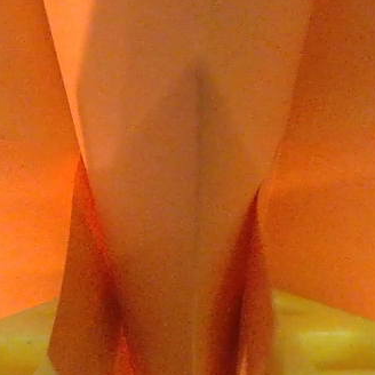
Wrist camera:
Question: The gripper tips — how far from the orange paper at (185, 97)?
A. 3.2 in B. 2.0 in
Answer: B. 2.0 in

